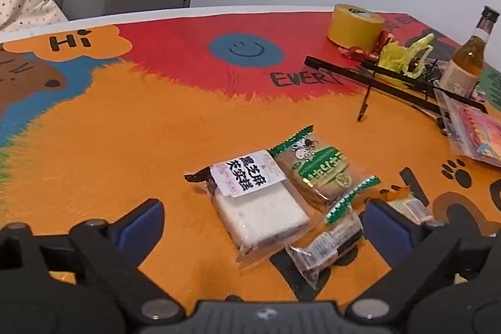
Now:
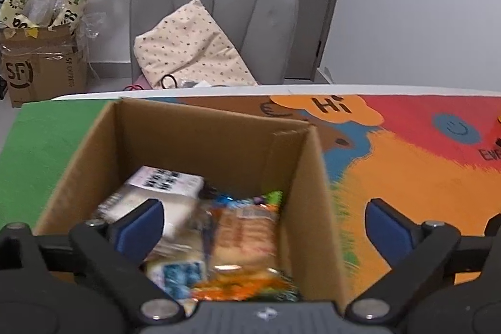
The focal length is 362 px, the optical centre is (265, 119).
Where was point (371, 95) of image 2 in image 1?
[133, 23]
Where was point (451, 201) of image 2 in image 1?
[178, 148]
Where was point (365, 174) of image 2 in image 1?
[59, 121]
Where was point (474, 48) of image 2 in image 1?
out of view
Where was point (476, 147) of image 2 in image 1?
[268, 71]
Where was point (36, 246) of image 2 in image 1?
on the gripper
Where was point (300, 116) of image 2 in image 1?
[22, 60]
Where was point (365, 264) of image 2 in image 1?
hidden
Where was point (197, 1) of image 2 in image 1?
out of view
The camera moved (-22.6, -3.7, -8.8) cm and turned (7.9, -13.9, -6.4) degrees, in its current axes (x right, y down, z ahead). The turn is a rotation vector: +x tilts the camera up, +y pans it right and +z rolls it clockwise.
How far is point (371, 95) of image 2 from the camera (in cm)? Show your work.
Same point in image 1: (133, 23)
Lens distortion: too large to triangulate
Depth by eye: about 58.5 cm
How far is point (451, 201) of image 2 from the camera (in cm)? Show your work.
Same point in image 1: (178, 148)
Lens distortion: too large to triangulate
Depth by eye: about 38.2 cm
